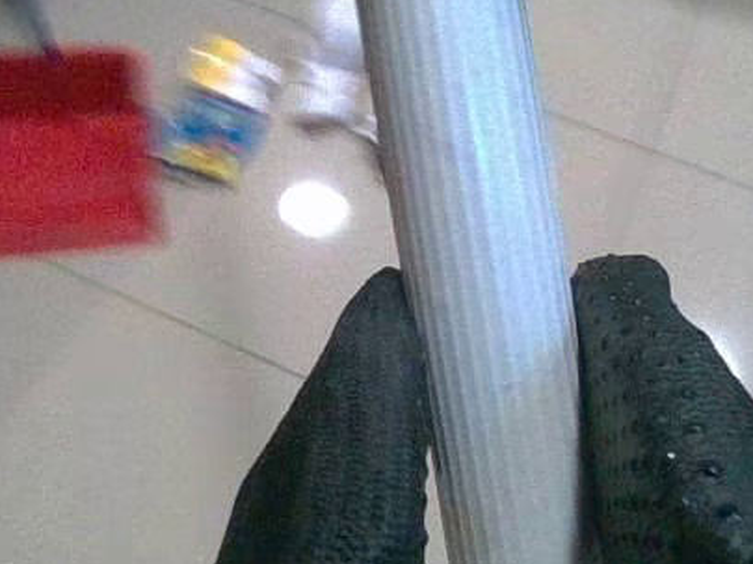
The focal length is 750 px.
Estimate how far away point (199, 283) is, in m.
0.954
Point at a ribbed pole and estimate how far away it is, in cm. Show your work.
Position in the image: (469, 168)
Endpoints: (401, 255), (561, 229)
Apparent size = √((561 − 401)² + (255 − 229)²) = 162 px
Actual size ≈ 2.0 cm
Depth = focal length × actual size ÷ apparent size = 750 × 2.0 ÷ 162 = 9.3 cm
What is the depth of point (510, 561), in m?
0.085
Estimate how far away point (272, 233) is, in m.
1.010
